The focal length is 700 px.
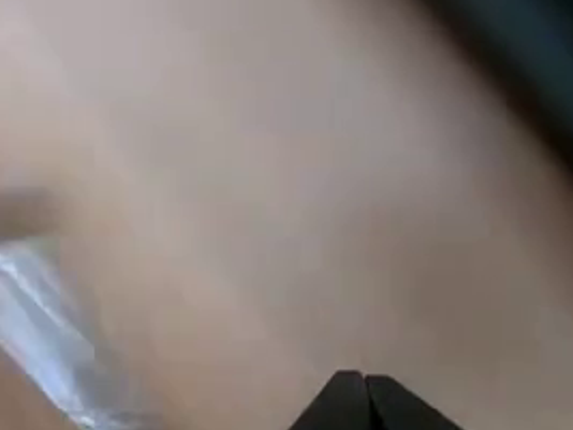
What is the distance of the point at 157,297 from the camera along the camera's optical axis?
0.390ft

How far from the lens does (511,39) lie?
112 millimetres

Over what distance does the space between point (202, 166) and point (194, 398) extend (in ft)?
0.128

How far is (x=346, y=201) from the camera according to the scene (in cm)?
11.6

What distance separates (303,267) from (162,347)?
1.09 inches

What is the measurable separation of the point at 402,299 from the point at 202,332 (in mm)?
34

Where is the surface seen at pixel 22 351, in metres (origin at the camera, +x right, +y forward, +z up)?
(-0.046, 0.122, -0.024)

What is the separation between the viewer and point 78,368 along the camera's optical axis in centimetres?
12.0

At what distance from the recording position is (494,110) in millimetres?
115

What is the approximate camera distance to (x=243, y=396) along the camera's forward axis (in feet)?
0.379

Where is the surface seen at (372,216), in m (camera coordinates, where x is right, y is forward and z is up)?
(0.014, 0.116, 0.000)

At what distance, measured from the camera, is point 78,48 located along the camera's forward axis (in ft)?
0.406

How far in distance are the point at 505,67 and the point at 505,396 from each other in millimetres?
53

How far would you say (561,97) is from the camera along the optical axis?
4.35 inches

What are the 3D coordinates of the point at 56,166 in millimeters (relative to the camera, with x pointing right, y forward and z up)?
(-40, 123, 8)

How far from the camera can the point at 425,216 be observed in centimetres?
11.5

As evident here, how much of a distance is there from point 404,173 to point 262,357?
39 mm
